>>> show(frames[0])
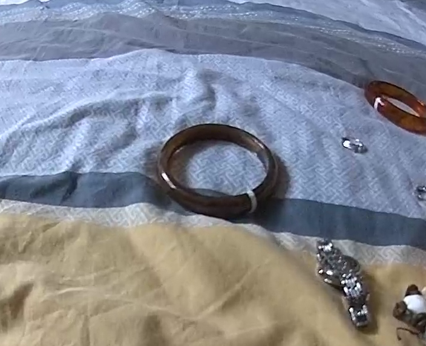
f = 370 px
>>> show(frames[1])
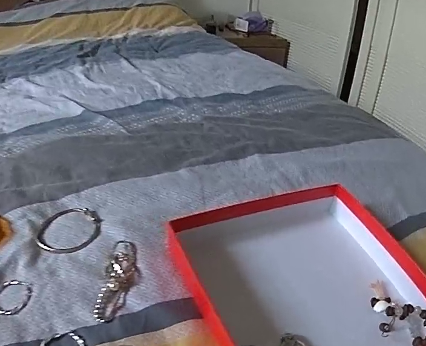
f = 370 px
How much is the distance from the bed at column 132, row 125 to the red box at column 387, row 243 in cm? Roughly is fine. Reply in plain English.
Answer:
roughly 41 centimetres
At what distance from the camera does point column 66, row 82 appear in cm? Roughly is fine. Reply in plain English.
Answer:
Point column 66, row 82 sits about 78 centimetres away.
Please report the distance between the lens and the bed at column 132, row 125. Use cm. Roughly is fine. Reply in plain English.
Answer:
It's about 58 centimetres away.
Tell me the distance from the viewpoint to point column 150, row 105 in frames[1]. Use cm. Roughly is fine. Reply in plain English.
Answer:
Somewhere near 65 centimetres.
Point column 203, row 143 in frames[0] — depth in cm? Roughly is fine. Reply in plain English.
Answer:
Roughly 25 centimetres from the viewpoint.
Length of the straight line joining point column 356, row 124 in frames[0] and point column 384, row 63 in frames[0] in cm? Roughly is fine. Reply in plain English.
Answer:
I get 18 centimetres.
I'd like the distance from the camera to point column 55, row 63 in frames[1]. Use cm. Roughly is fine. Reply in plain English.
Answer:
Point column 55, row 63 in frames[1] sits about 92 centimetres away.
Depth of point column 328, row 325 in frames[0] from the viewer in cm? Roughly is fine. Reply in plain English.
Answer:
Its depth is about 16 centimetres.
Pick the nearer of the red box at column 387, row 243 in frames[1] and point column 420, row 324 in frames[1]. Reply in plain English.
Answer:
It's point column 420, row 324 in frames[1].
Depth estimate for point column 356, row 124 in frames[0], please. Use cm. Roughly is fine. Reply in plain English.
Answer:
Its depth is about 29 centimetres.
